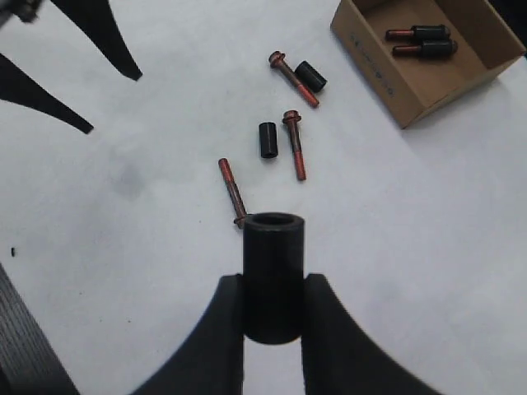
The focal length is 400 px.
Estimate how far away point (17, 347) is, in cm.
33.9
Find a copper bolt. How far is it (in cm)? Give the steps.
Location: (277, 62)
Opposite edges: (272, 53), (311, 106)
Span in pixels = √((311 − 272)² + (106 − 53)²) = 66 px
Physical span ≈ 7.1 cm
Distance from the camera = focal length × physical span / span in pixels = 400 × 7.1 / 66 = 43.0 cm
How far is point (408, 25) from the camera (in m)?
0.488
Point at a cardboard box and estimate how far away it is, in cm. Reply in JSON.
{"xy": [399, 78], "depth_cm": 41.0}
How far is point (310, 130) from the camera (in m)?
0.436
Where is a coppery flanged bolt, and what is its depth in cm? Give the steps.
Location: (291, 117)
Opposite edges: (291, 110), (296, 176)
Span in pixels = √((296 − 291)² + (176 − 110)²) = 66 px
Physical span ≈ 6.9 cm
Distance from the camera = focal length × physical span / span in pixels = 400 × 6.9 / 66 = 41.8 cm
